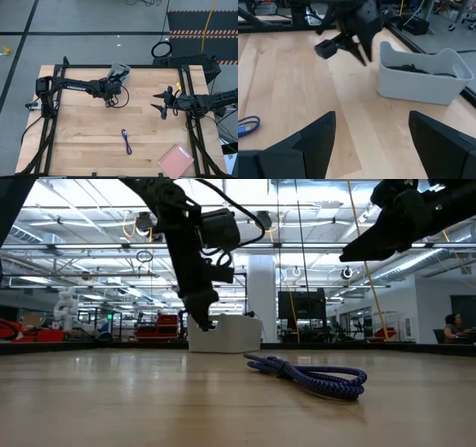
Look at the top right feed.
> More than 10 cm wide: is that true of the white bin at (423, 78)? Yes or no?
Yes.
